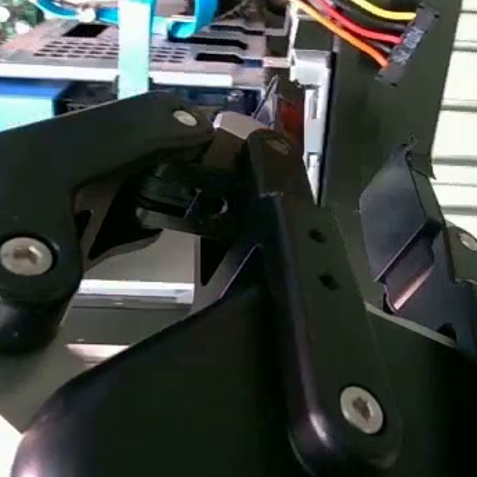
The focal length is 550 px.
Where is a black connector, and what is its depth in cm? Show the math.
Location: (419, 28)
Edges: (384, 83), (430, 8)
Span in the image = √((430 - 384)² + (83 - 8)²) = 88 px
True span ≈ 2.4 cm
Depth = focal length · true span / span in the image = 550 · 2.4 / 88 = 15.0 cm
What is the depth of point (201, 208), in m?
0.118
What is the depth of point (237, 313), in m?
0.078
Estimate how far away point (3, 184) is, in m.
0.075
